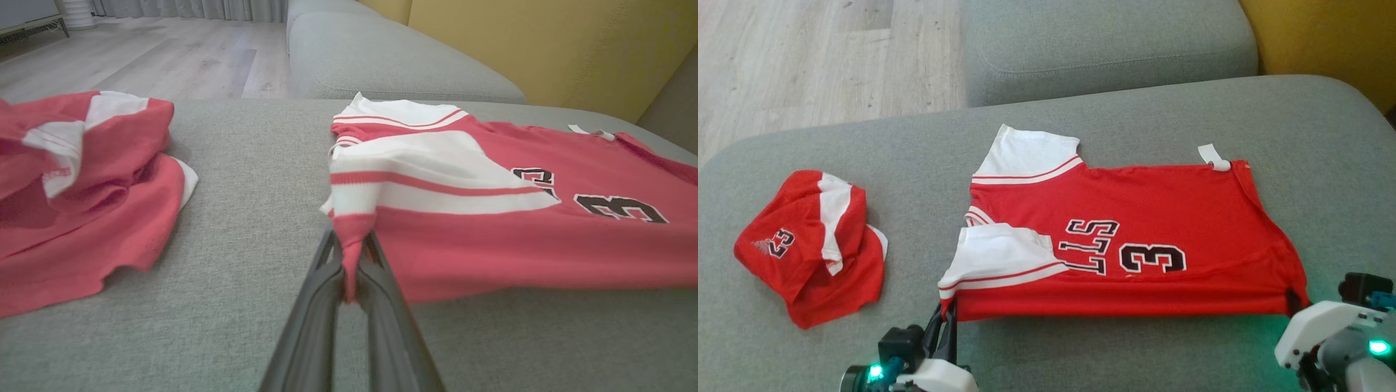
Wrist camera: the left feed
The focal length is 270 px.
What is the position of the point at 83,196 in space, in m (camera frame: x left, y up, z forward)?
(0.155, 0.007, 0.149)

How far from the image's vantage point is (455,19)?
100.5 cm

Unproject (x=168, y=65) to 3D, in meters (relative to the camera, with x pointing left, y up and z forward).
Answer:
(1.083, 0.855, 1.555)

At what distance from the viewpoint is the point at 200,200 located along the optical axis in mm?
189

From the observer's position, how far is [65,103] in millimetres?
183

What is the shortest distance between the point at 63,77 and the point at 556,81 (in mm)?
2151

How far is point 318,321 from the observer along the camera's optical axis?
0.207ft

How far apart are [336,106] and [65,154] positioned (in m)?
0.273

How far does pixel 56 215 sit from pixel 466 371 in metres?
0.234

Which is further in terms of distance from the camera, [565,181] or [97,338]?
[565,181]

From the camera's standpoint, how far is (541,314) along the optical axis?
0.155 metres

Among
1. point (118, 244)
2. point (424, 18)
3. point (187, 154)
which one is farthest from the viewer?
point (424, 18)

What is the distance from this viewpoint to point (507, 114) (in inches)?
15.86

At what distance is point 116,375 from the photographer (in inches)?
4.48

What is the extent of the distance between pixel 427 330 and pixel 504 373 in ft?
0.138

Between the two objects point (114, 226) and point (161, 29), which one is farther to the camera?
point (161, 29)

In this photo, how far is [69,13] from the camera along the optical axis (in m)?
1.954

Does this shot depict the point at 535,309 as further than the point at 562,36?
No

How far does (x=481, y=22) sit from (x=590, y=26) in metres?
0.395

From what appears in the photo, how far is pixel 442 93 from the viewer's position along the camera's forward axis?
0.586m

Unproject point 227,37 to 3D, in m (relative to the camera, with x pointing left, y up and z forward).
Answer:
(1.018, 1.410, 2.167)

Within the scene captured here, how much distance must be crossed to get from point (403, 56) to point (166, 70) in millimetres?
1493

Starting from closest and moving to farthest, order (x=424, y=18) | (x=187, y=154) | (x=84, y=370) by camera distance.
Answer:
(x=84, y=370)
(x=187, y=154)
(x=424, y=18)
